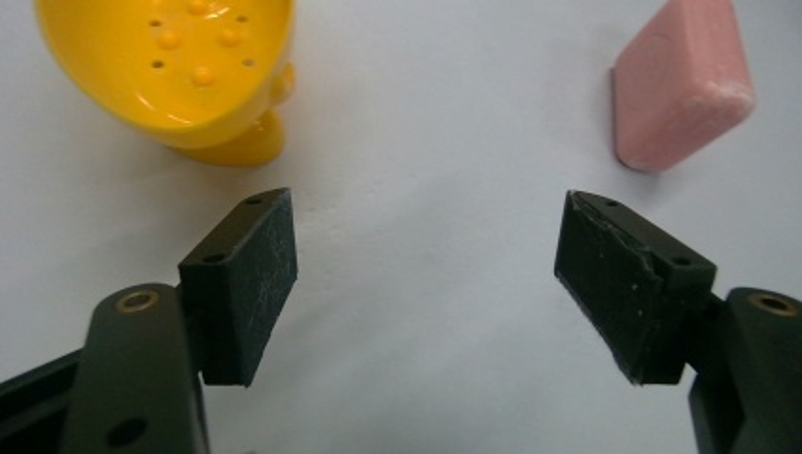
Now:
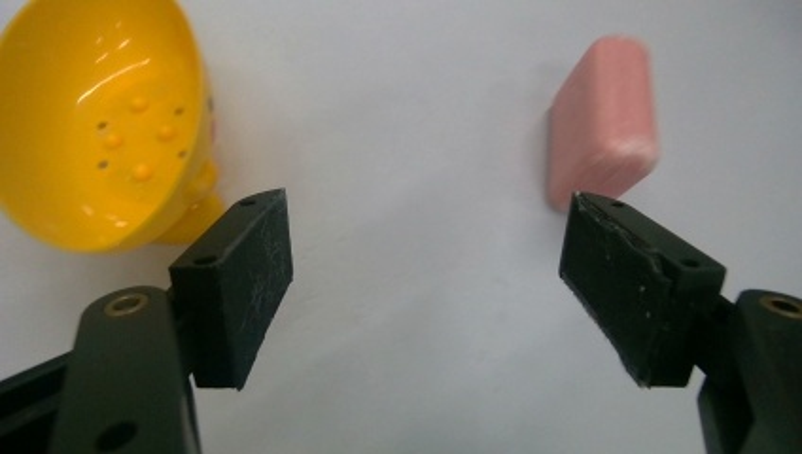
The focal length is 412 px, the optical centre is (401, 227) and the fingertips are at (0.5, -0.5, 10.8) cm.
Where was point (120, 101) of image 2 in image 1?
[176, 1]
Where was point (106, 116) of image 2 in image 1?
[160, 14]
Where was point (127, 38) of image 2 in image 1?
out of view
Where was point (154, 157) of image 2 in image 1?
[216, 62]
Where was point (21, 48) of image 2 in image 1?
out of view
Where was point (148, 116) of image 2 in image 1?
[208, 19]
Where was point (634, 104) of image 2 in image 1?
[728, 50]
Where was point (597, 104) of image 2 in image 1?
[687, 49]
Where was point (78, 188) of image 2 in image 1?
[132, 85]
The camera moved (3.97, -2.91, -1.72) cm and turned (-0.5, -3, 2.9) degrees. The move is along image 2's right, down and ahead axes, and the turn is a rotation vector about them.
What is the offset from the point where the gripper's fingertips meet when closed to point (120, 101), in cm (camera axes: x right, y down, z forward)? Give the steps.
Match in image 1: (176, 1)
Lens distortion: small
Corrected for the turn = (176, 1) rotated by (0.5, 3, -2.9) degrees = (191, 13)
Disparity in y = 13 − 101 = -88 px
Pixels from centre = 13 − 227 = -214 px
Depth = (focal length × move down − pixels from centre × move ahead) ÷ disparity = (412 × (-2.91) − (-214) × (-1.72)) ÷ (-88) = (-1198.92 − 368.08) ÷ (-88) = -1567 ÷ (-88) = 17.8 cm
Right of the camera ≈ -12.3 cm
Down from the camera ≈ -5.5 cm
From the fingertips = (right, down, depth) − fingertips = (-12.3, -5.5, 17.8) − (0.5, -0.5, 10.8) = (-12.8, -5.0, 7.0) cm
Between the fingers? no
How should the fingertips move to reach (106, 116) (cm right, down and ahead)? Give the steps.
Match in image 1: (160, 14)
Lens distortion: small
Corrected for the turn = (160, 14) rotated by (0.5, 3, -2.9) degrees = (177, 27)
Disparity in y = 27 − 116 = -89 px
Pixels from centre = 27 − 227 = -200 px
Depth = (focal length × move down − pixels from centre × move ahead) ÷ disparity = (412 × (-2.91) − (-200) × (-1.72)) ÷ (-89) = (-1198.92 − 344) ÷ (-89) = -1542.92 ÷ (-89) = 17.3 cm
Right of the camera = (x − centre x) × depth ÷ focal length = (106 − 401) × 17.3 ÷ 412 = -12.4 cm
Down from the camera = (y − centre y) × depth ÷ focal length = (116 − 227) × 17.3 ÷ 412 = -4.7 cm
From the fingertips = (right, down, depth) − fingertips = (-12.4, -4.7, 17.3) − (0.5, -0.5, 10.8) = (-12.9, -4.2, 6.5) cm
Between the fingers? no
